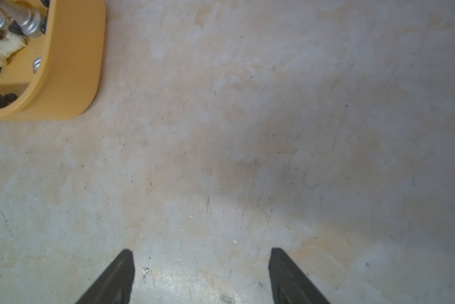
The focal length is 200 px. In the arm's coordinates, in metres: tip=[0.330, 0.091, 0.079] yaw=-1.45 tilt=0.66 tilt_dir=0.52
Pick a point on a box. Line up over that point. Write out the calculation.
Box: pixel (73, 39)
Going straight down, the gripper lands at: (228, 216)
Offset right in the picture ≈ -0.122 m
Offset up in the picture ≈ 0.134 m
Picture right, in the arm's axes = (cos(yaw), sin(yaw)) = (cos(-1.45), sin(-1.45)) = (0.121, -0.993)
Picture up, in the arm's axes = (-sin(yaw), cos(yaw)) = (0.993, 0.121)
Move = offset right * picture right + offset up * picture up = -0.122 * (0.121, -0.993) + 0.134 * (0.993, 0.121) = (0.118, 0.137) m
New position = tip + move = (0.330, 0.091) + (0.118, 0.137) = (0.448, 0.228) m
Length of the move = sqrt(0.118^2 + 0.137^2) = 0.181 m
Lined up before moving (within 0.02 m)? 0.181 >= 0.02, so no
